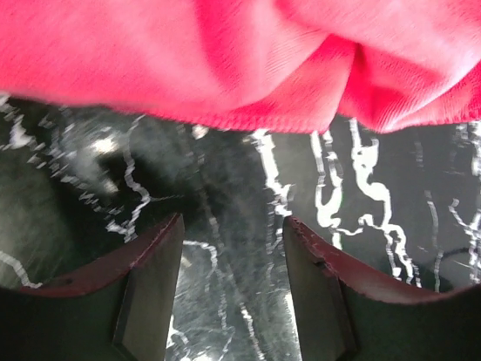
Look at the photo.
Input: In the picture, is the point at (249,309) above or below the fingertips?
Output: below
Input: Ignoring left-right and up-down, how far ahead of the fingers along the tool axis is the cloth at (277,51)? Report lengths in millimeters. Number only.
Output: 32
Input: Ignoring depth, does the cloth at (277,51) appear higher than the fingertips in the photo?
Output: yes
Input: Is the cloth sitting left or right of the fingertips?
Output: right
